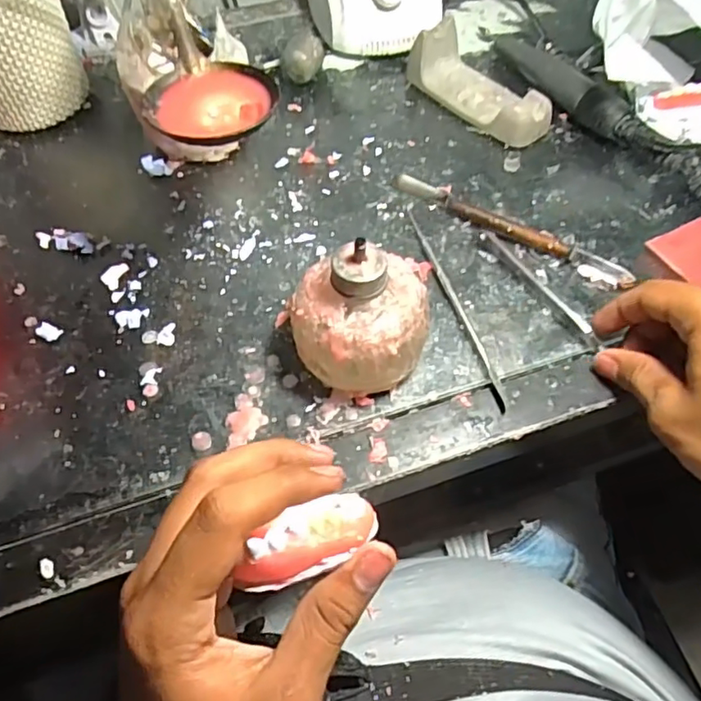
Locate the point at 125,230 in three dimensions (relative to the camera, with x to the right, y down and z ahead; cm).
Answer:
(-15.4, -8.3, 40.3)

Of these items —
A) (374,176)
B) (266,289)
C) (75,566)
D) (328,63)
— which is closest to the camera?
(75,566)

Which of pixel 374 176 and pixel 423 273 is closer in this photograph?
pixel 423 273

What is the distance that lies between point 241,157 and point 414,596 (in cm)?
32.9

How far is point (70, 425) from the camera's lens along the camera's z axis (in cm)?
32.7

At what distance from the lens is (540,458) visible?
0.434m

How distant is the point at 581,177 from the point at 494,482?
23.0cm

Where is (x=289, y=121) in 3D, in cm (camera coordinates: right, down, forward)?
(-4.9, -18.3, 46.7)

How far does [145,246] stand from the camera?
1.299 feet

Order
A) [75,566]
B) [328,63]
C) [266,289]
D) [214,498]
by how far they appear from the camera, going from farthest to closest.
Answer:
[328,63], [266,289], [75,566], [214,498]

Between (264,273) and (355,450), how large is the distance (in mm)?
136

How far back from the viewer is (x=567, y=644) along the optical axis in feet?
1.030

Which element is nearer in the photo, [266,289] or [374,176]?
[266,289]

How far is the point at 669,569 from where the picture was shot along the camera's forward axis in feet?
3.128

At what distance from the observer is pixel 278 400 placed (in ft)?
1.100

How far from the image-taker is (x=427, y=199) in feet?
1.365

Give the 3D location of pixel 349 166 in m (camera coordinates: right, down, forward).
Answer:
(-0.001, -0.137, 0.438)

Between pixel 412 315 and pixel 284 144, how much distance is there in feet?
0.705

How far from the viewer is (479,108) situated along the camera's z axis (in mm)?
460

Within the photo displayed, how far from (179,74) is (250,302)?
0.136 meters

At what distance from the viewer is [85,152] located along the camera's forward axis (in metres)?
0.449

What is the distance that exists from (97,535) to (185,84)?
9.67 inches

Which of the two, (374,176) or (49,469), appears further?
(374,176)
